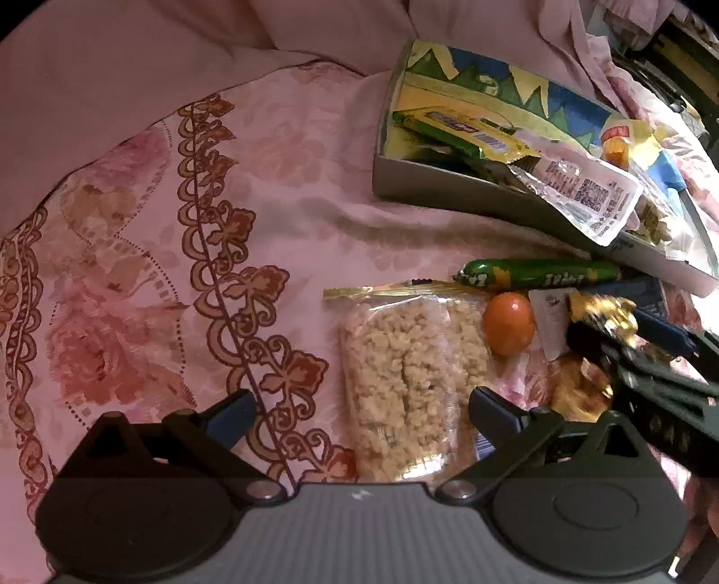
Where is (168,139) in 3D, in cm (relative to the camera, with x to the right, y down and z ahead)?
(-15.6, -14.0, 21.1)

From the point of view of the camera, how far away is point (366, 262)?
186mm

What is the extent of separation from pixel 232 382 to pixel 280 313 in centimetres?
4.3

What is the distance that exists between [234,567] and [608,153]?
339 mm

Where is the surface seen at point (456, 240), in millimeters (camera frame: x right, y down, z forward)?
(58, -44, 196)

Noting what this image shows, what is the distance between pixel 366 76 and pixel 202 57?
186 millimetres

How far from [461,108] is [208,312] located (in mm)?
292

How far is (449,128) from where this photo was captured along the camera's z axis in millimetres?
211

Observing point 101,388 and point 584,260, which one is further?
point 584,260

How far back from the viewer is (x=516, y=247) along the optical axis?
0.650 ft

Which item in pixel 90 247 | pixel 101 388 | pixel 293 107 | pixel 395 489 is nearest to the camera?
pixel 395 489

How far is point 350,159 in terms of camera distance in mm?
216

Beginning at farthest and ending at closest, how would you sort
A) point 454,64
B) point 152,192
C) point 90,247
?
point 454,64, point 152,192, point 90,247

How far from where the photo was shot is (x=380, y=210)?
0.195 metres

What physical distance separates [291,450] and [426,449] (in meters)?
0.062

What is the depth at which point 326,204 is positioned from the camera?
0.186 metres

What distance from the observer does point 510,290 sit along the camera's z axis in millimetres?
187

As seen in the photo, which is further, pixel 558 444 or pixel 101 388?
pixel 101 388

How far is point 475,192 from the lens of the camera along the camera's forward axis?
187 mm

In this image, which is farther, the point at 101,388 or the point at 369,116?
the point at 369,116

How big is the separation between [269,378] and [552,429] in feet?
0.412

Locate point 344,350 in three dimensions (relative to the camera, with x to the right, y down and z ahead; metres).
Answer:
(-0.008, 0.019, 0.162)

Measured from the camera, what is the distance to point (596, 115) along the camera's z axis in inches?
11.50
